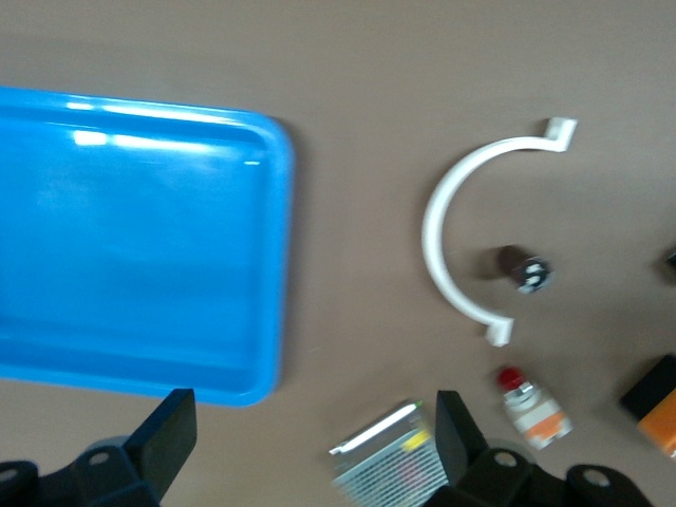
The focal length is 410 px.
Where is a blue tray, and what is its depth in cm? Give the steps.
Location: (144, 210)
Opposite edges: (123, 391), (151, 102)
Size in the image = √((151 − 123)² + (391 − 102)²) = 290 px
Actual size ≈ 26.7 cm
Distance = focal length × actual size / size in the image = 410 × 26.7 / 290 = 37.7 cm
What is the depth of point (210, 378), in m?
0.397
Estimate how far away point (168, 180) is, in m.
0.364
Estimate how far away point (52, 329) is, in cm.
40.6
